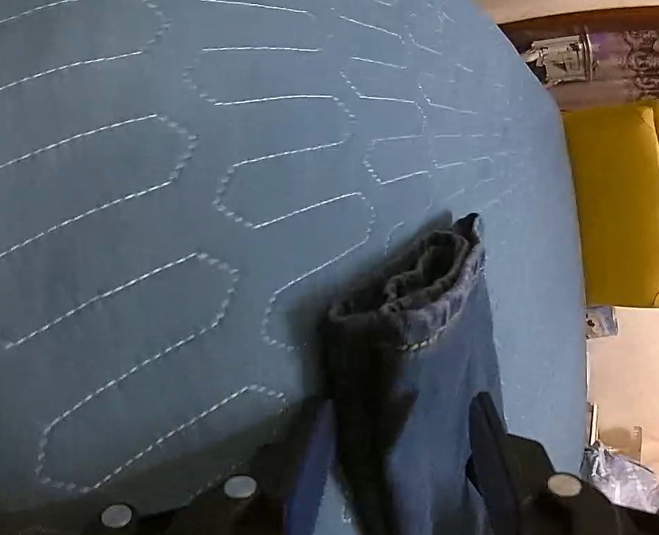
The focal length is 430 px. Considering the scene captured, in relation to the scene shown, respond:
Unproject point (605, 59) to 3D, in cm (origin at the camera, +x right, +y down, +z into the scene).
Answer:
(191.2, -158.7, 238.4)

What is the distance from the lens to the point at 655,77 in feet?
7.346

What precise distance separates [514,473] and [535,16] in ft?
8.722

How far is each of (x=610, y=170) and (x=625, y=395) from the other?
60.62 inches

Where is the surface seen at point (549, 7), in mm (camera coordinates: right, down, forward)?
(1135, -1500, 1842)

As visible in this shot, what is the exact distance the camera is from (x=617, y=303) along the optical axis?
58.63 inches

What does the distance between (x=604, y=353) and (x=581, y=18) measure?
198.6 cm

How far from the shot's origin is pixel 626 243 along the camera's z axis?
1.387 metres

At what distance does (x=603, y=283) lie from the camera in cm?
151.3

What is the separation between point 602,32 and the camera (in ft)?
6.328

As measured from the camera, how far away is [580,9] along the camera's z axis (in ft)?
5.856

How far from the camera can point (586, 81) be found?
2578mm

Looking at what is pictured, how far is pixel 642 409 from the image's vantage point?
1999 millimetres

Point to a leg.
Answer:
[440,455]

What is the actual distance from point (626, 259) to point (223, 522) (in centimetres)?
178.8
